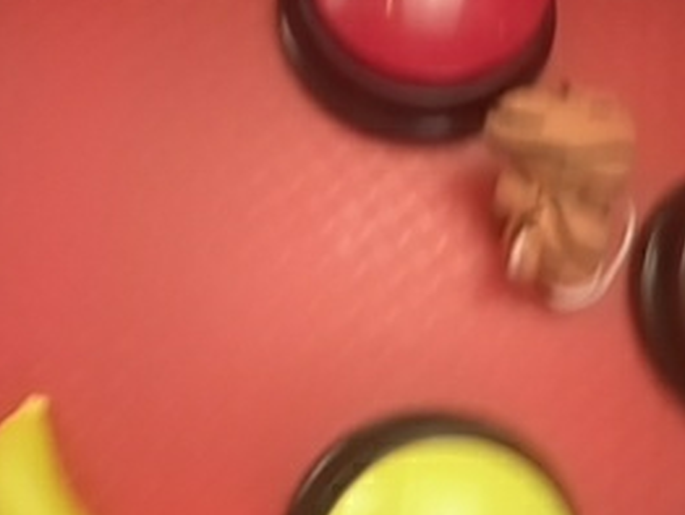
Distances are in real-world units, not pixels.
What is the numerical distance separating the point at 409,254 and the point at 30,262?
0.114 m

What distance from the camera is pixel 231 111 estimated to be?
0.897 feet

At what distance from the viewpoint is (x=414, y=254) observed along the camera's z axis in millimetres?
268

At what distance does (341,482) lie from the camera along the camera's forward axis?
232 mm

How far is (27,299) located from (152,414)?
0.166 feet

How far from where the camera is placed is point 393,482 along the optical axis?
22.6cm

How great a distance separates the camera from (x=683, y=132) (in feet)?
0.925

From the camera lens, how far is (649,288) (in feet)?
0.845

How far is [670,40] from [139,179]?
7.14 inches

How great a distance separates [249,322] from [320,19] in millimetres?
91

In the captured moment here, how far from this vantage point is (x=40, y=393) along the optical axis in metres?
0.253

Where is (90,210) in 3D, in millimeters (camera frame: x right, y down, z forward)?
(-76, -14, 264)

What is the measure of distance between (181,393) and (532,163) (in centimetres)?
12.1

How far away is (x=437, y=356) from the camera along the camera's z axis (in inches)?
10.31

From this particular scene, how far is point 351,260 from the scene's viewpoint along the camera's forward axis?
26.6cm

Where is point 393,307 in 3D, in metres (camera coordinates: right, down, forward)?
(0.015, 0.015, 0.264)

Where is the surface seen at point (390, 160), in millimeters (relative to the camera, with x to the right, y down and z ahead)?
(15, -31, 273)

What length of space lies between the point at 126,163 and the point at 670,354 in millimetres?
176
